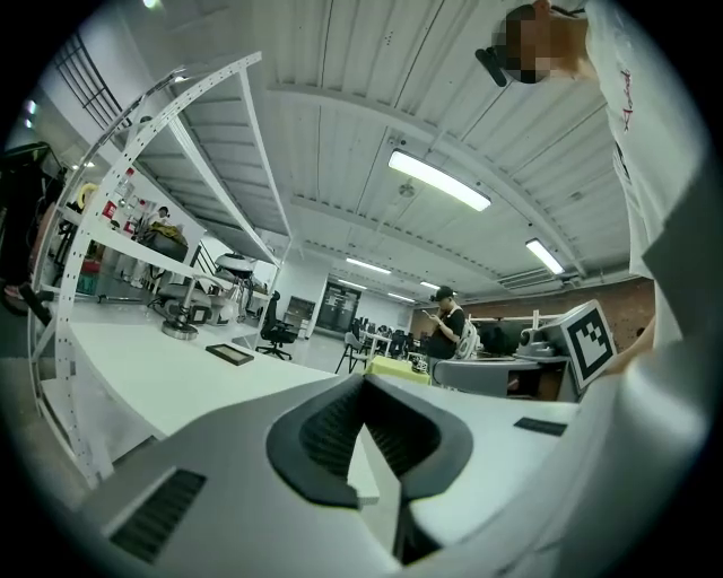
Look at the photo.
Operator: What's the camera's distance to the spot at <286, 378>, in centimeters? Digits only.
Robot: 52.8
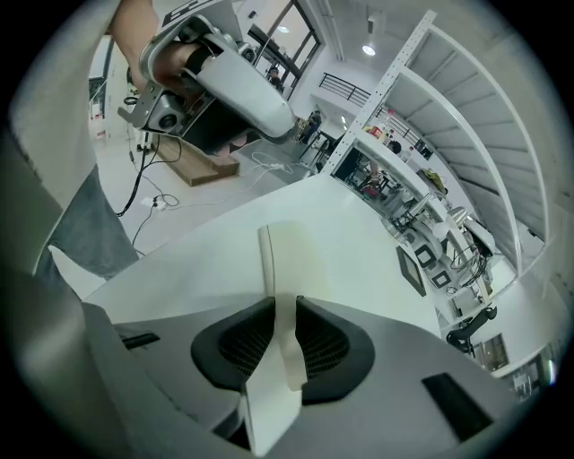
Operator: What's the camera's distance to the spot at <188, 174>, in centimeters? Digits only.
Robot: 118.4
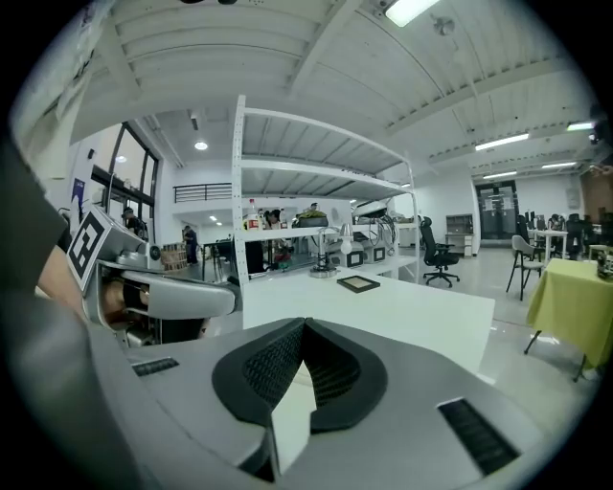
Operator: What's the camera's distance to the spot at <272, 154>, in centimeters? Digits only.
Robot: 132.4
